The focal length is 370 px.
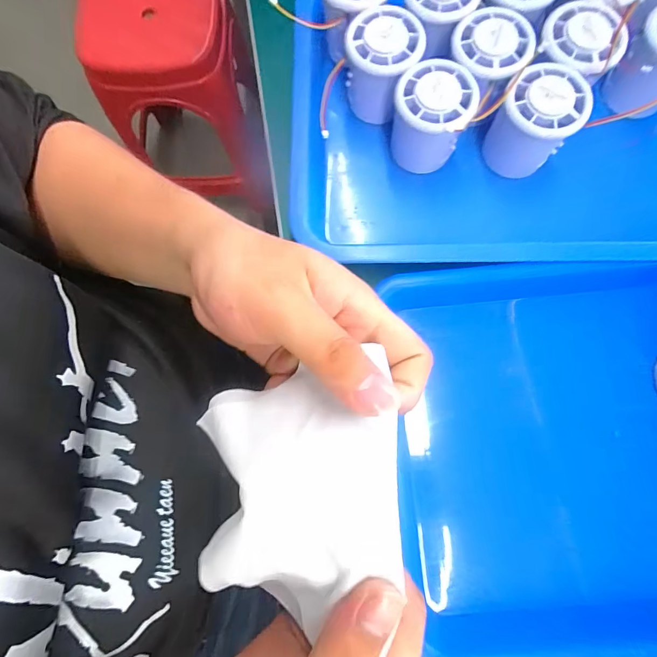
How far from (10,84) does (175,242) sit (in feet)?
0.631

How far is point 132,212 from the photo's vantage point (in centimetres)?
22.6

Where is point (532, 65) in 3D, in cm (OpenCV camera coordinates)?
(13.8, -17.8, 24.8)

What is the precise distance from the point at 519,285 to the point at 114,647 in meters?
0.376

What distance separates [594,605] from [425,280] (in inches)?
9.36

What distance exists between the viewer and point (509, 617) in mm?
238

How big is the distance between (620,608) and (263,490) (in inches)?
9.81

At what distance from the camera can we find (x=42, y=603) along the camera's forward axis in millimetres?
198

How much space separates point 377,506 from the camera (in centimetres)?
15.5

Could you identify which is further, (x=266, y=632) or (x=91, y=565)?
(x=91, y=565)

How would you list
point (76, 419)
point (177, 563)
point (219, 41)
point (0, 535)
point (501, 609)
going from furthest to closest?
point (219, 41)
point (177, 563)
point (501, 609)
point (76, 419)
point (0, 535)

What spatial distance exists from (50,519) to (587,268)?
14.60 inches

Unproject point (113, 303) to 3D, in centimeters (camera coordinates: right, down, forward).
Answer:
(-17.2, -2.0, 29.2)

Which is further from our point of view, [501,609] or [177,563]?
[177,563]

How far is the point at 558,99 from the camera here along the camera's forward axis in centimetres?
24.2

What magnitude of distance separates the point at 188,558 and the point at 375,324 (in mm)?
234

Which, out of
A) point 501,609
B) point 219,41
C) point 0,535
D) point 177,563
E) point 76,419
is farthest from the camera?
point 219,41

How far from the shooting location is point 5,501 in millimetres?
182

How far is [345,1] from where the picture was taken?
268 mm

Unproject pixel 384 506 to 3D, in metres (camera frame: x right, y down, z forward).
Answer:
(0.024, 0.075, 0.155)

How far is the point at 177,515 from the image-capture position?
270 mm

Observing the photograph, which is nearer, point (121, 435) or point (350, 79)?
point (121, 435)

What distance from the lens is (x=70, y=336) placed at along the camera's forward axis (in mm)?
223
